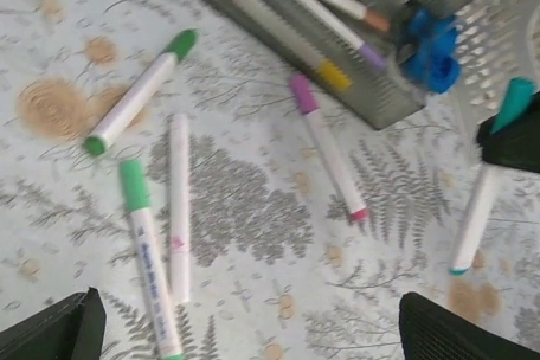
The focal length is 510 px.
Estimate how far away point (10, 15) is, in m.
0.29
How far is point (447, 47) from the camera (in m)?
0.50
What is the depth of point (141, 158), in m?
0.32
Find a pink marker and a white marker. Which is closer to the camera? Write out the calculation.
Pink marker: pixel (321, 134), depth ≈ 39.9 cm
White marker: pixel (178, 127), depth ≈ 32.7 cm
Compare the depths: 32.7 < 39.9
Closer: white marker
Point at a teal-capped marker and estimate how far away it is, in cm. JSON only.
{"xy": [520, 92], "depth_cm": 24.4}
